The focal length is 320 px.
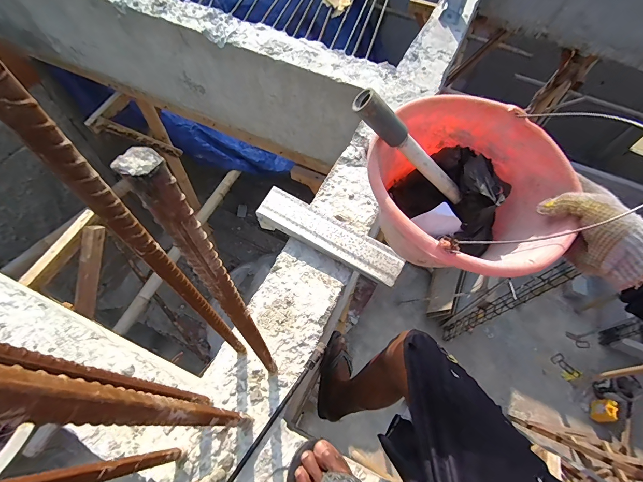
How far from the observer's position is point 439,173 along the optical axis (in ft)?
1.395

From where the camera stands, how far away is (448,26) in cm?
116.4

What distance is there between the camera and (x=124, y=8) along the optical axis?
1.081 metres

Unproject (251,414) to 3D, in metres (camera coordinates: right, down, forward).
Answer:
(-0.112, 0.279, 0.496)

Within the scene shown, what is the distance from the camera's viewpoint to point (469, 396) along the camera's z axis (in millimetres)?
488

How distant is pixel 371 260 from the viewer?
0.617 meters

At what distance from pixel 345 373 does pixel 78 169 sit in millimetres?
881

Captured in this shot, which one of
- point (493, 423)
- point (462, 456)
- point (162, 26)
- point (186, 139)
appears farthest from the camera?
point (186, 139)

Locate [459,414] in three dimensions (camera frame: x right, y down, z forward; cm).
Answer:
(19.8, 24.9, 43.9)

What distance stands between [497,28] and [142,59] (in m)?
2.215

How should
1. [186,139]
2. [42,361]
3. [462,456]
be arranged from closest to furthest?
[42,361], [462,456], [186,139]

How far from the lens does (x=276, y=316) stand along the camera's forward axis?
1.912 feet

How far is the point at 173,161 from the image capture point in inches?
76.43

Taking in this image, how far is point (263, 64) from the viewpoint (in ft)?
3.321

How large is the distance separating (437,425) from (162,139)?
192.8 cm

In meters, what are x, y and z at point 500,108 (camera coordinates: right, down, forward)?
(0.222, -0.164, 0.393)

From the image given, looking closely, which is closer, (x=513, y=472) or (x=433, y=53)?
(x=513, y=472)

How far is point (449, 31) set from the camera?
3.739 ft

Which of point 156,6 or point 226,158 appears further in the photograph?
point 226,158

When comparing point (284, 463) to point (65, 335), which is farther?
point (65, 335)

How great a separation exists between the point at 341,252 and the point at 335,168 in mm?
248

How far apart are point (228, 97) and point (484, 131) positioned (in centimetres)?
103.4

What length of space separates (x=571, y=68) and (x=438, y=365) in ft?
8.073
